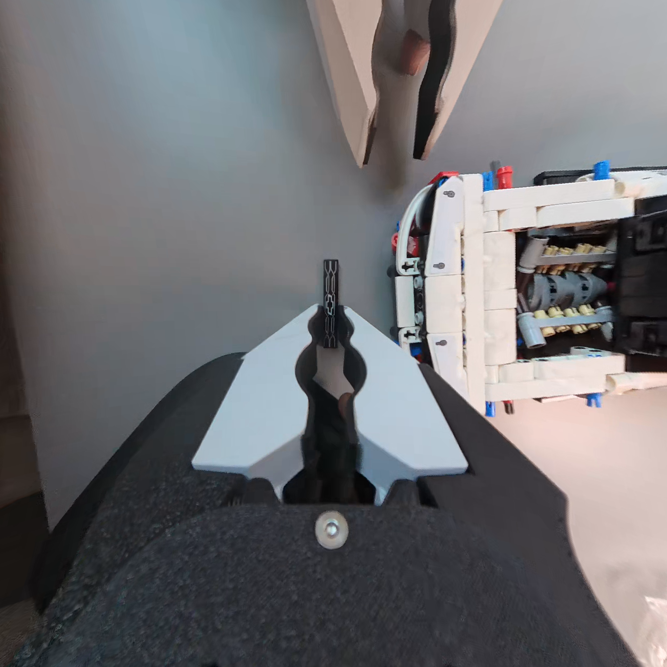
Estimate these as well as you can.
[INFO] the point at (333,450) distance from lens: 14.7 centimeters
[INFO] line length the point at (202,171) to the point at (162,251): 4.6 centimeters
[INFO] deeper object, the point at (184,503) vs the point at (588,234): the point at (588,234)
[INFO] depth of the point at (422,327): 12.8 centimeters
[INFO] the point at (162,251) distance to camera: 14.5 centimeters
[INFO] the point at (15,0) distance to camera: 12.7 centimeters
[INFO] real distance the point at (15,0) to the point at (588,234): 28.5 centimeters
